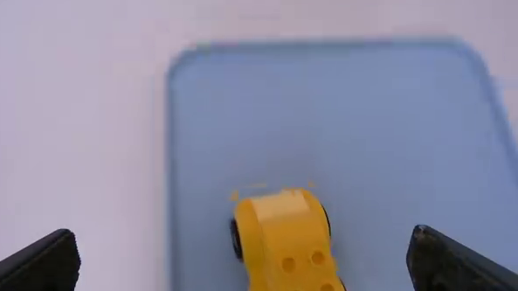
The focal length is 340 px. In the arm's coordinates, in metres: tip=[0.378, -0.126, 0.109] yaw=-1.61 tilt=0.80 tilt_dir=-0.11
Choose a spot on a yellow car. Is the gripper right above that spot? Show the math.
Yellow car: pixel (279, 231)
Spot straight below the gripper: (227, 246)
Offset right in the image ≈ 0.026 m
Offset up in the image ≈ 0.008 m
Image right, in the arm's axes = (cos(yaw), sin(yaw)) = (cos(-1.61), sin(-1.61)) = (-0.039, -0.999)
Image up, in the arm's axes = (-sin(yaw), cos(yaw)) = (0.999, -0.039)
Move = offset right × image right + offset up × image up = 0.026 × (-0.039, -0.999) + 0.008 × (0.999, -0.039) = (0.007, -0.026) m
New position = tip + move = (0.378, -0.126) + (0.007, -0.026) = (0.385, -0.152) m
Distance to move = √(0.007² + (-0.026)²) = 0.027 m
Lined up (within 0.02 m)? 0.027 ≥ 0.02, so no
